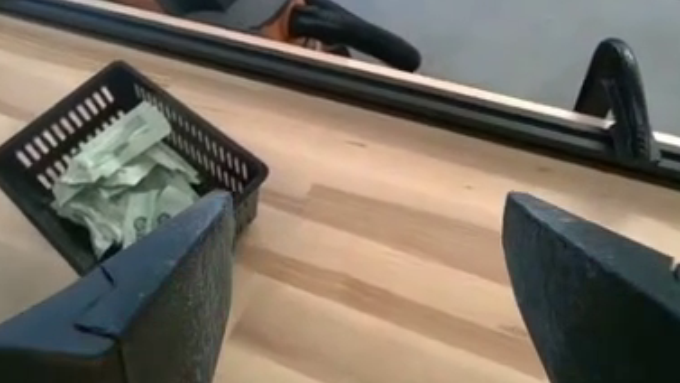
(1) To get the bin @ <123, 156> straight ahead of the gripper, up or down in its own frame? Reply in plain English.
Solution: Move the gripper down.
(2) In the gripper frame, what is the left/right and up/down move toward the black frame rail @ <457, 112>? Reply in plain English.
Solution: It's 80 mm right and 85 mm down.
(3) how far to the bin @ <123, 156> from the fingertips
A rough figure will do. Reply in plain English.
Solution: roughly 311 mm
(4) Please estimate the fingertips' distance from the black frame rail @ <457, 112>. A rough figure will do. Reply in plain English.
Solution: About 302 mm straight-line.
